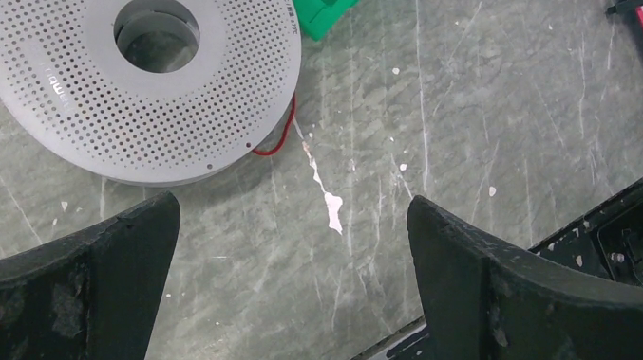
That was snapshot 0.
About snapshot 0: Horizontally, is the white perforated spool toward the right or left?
Left

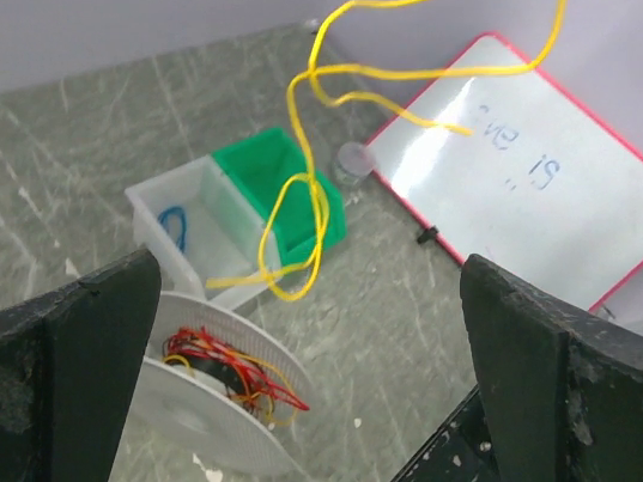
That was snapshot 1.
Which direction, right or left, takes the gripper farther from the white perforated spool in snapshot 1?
Right

